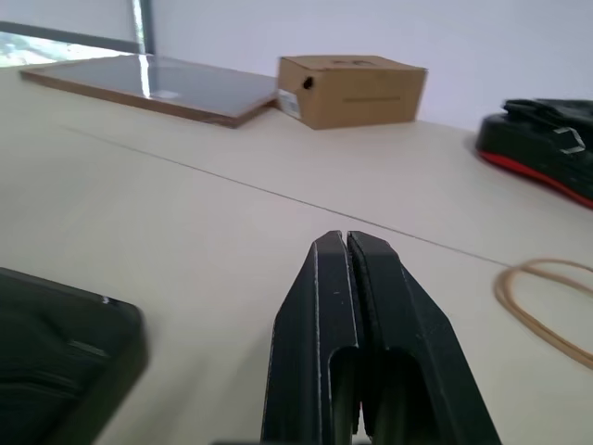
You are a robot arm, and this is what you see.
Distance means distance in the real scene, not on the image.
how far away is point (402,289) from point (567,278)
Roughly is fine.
28 centimeters.

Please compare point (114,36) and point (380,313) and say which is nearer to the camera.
Point (380,313).

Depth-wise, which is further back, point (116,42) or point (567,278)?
Point (116,42).

